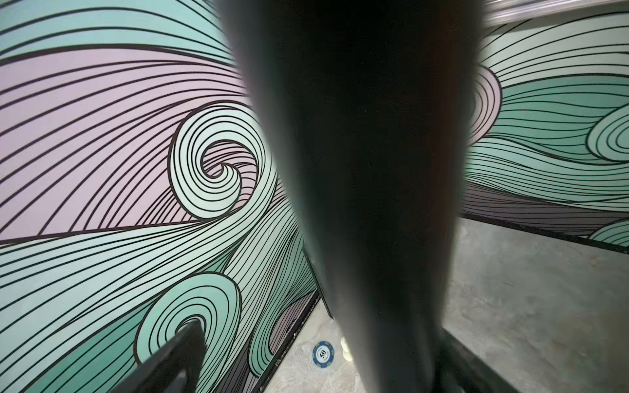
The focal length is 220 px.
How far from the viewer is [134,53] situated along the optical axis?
0.693 feet

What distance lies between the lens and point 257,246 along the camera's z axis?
0.383 metres

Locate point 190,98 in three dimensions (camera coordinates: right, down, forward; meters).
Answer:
(-0.139, -0.112, 0.257)

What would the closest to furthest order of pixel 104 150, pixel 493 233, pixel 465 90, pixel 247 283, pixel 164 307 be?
pixel 465 90
pixel 104 150
pixel 164 307
pixel 247 283
pixel 493 233

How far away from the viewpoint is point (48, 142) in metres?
0.181

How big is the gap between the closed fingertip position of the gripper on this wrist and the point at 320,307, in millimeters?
414

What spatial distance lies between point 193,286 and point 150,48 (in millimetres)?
266

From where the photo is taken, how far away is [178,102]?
24.8 cm

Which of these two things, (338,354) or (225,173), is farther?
(338,354)

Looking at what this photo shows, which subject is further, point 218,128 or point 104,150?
point 218,128

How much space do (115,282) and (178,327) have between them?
10.4 centimetres

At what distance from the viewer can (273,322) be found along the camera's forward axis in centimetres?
44.5

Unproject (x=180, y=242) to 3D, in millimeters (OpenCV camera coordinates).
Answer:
(-164, 49, 278)

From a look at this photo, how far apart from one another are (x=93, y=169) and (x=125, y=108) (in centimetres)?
6.1

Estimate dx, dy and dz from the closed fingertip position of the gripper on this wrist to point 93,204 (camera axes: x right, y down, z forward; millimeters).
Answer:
(-207, -48, 114)

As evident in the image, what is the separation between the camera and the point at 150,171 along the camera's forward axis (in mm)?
239

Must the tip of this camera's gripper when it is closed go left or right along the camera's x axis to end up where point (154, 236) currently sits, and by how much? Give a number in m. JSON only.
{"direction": "left", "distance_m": 0.180}

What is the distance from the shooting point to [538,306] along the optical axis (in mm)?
371

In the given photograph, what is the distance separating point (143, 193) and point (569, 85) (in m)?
0.623

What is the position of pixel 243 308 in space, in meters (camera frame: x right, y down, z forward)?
(-0.115, 0.173, 0.381)

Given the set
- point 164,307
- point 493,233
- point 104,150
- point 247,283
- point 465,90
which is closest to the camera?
point 465,90

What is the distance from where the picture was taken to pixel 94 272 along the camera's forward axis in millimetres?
219

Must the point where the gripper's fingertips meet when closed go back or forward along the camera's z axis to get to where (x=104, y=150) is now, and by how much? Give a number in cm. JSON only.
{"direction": "forward", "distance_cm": 11.3}

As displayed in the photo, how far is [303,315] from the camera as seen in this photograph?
0.473 meters

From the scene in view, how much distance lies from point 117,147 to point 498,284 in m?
0.607

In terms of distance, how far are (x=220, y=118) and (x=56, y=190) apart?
16.8cm

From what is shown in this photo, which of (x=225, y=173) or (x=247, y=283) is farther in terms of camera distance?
(x=247, y=283)
